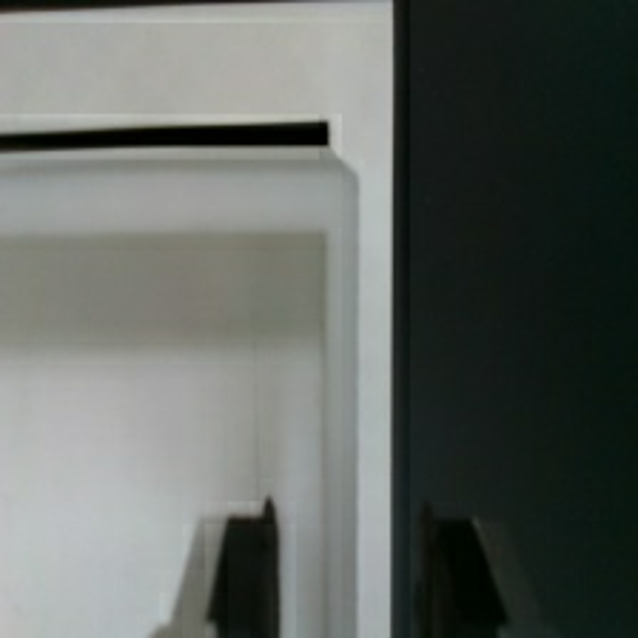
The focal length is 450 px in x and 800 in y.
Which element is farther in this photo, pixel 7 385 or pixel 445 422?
pixel 445 422

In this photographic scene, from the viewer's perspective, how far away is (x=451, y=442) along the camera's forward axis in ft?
0.616

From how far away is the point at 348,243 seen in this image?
0.491 ft

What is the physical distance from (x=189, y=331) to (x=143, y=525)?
0.039 meters

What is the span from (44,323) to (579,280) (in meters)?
0.187

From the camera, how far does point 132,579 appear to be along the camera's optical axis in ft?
0.431

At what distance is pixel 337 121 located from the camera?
0.145 meters

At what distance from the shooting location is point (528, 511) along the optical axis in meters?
0.192

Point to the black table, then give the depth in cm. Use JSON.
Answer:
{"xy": [528, 286], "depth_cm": 18.0}

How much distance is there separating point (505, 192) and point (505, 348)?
35 millimetres

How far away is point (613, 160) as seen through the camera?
0.571 ft

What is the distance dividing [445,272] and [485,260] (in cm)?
1.6

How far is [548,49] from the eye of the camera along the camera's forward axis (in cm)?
16.9

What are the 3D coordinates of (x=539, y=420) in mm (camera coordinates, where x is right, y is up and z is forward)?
(89, -25, 186)

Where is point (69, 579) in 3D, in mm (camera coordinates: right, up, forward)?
(-74, -43, 131)

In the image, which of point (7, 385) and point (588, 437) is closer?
point (7, 385)

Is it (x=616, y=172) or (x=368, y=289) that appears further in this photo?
(x=616, y=172)

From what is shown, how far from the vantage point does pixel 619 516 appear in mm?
191
